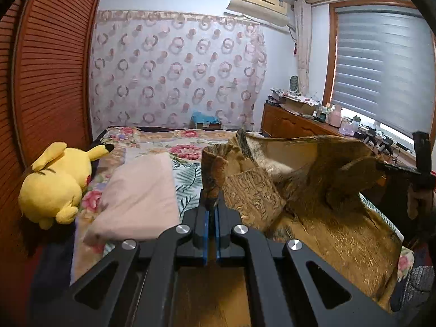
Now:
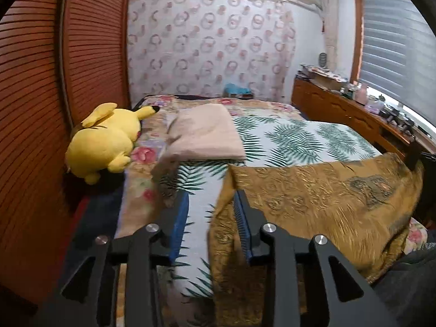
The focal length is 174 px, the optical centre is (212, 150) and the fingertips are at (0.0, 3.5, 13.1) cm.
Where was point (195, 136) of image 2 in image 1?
[120, 210]
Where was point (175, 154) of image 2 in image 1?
[98, 234]
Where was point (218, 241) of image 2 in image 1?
out of view
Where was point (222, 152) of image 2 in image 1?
[148, 232]
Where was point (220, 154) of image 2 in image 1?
[145, 235]
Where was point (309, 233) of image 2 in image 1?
out of view
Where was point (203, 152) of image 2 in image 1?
[125, 234]
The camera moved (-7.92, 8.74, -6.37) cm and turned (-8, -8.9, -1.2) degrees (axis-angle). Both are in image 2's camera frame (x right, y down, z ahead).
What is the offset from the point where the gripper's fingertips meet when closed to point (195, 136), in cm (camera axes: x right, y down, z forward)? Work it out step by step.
Match in image 1: (120, 210)
Lens distortion: too large to triangulate
Depth by eye ≈ 35.0 cm
Right of the camera = (x - centre x) × depth / focal length = (195 - 212) × 35.0 / 174 = -3.4 cm
Down from the camera = (y - centre y) × depth / focal length = (136 - 150) × 35.0 / 174 = -2.8 cm
From the fingertips = (right, down, depth) - fingertips = (-3.4, -2.8, 35.0) - (0.0, 3.5, 13.1) = (-3.4, -6.3, 21.9) cm
Would the fingertips close on that exact spot? no
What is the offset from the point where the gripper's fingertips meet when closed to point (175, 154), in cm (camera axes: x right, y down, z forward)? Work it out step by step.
Match in image 1: (98, 234)
Lens distortion: too large to triangulate
Depth by eye ≈ 31.4 cm
Right of the camera = (x - centre x) × depth / focal length = (175 - 212) × 31.4 / 174 = -6.7 cm
Down from the camera = (y - centre y) × depth / focal length = (154 - 150) × 31.4 / 174 = 0.7 cm
From the fingertips = (right, down, depth) - fingertips = (-6.7, 0.7, 31.4) - (0.0, 3.5, 13.1) = (-6.7, -2.8, 18.3) cm
Would the fingertips close on that exact spot? no
